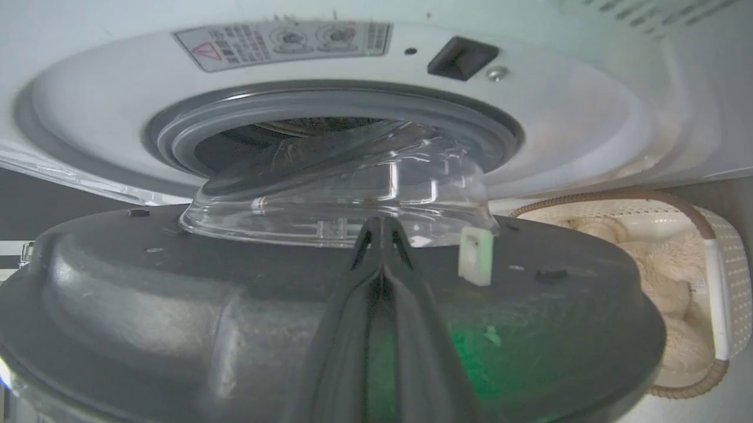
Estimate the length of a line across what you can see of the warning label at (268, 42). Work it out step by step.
Physical size ≈ 7.5 cm
Endpoints: (186, 51), (392, 31)
Size in pixels = √((392 - 186)² + (51 - 31)²) = 207 px
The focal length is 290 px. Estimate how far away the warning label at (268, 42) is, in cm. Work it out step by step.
Depth = focal length × physical size / size in pixels = 290 × 7.5 / 207 = 10.5 cm
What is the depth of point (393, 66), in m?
0.117
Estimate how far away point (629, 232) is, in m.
0.429
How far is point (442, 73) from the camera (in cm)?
12.2
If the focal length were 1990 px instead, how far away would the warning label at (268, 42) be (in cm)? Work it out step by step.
Depth = focal length × physical size / size in pixels = 1990 × 7.5 / 207 = 72.1 cm
